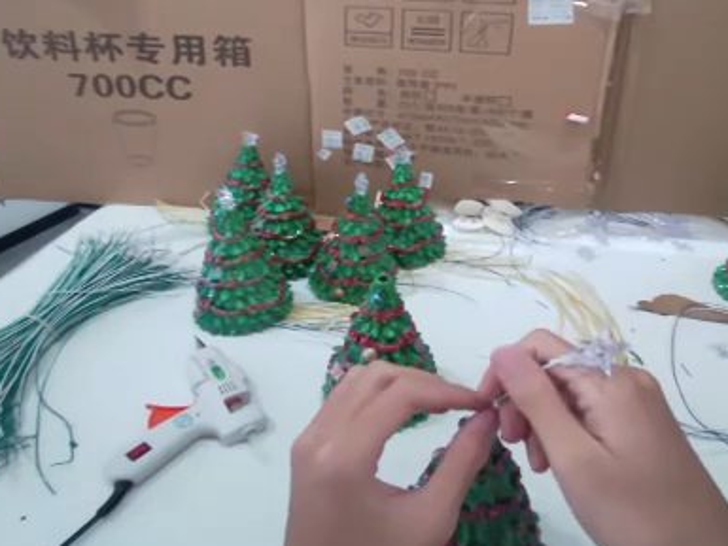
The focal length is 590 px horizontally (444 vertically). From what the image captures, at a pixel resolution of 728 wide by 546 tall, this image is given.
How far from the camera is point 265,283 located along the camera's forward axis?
65.9 centimetres

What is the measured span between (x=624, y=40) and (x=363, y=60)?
316mm

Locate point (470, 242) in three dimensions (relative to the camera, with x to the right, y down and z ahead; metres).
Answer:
(0.142, -0.052, 0.795)

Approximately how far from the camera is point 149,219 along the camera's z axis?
0.848 m

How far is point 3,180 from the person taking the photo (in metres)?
0.927

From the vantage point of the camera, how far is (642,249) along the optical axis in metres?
0.780

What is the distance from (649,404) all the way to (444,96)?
0.534 m

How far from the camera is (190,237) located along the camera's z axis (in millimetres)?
820

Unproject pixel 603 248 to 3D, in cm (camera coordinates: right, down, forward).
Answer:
(31.9, -3.9, 78.4)

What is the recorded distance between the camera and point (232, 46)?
70.5 cm

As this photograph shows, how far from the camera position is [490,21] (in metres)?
0.596

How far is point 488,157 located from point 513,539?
1.649 feet

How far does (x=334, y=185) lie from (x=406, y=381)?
0.548m

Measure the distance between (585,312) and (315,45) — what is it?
52.7 centimetres

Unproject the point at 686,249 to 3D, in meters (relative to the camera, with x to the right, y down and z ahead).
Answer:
(0.432, -0.034, 0.777)

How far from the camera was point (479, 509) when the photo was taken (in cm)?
39.1

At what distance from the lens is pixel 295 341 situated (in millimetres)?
656
